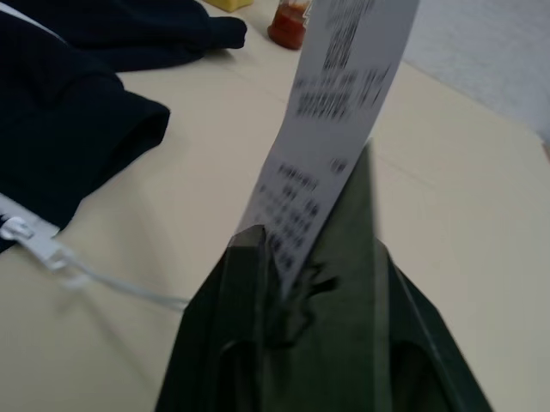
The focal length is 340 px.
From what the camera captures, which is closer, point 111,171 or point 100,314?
point 100,314

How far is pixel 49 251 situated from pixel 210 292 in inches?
4.91

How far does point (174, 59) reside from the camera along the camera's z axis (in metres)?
0.33

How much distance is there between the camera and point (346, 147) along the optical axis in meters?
0.07

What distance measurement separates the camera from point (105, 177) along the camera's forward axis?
0.21 meters

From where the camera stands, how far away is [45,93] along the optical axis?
0.21 metres

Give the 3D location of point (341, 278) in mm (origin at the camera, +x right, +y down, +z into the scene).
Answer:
(14, 14, 67)

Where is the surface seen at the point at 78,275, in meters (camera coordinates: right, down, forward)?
(-0.093, 0.034, 0.163)

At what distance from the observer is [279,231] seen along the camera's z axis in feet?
0.29

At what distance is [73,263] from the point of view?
0.16 metres

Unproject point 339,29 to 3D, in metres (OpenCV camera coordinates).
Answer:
(0.019, -0.048, 0.092)

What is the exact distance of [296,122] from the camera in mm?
96

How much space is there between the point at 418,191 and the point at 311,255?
0.28m

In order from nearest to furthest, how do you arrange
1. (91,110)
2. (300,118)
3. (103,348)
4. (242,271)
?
(242,271) → (300,118) → (103,348) → (91,110)

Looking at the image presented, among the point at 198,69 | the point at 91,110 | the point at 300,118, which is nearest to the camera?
the point at 300,118

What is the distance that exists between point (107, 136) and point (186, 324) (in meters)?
0.17

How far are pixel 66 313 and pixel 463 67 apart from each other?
0.70 metres

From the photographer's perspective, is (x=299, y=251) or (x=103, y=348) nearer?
(x=299, y=251)

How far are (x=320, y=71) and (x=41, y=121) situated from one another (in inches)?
7.17

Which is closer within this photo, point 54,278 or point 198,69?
point 54,278

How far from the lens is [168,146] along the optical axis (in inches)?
9.90

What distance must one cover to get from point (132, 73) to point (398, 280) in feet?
1.04

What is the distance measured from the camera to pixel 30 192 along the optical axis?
0.17 m
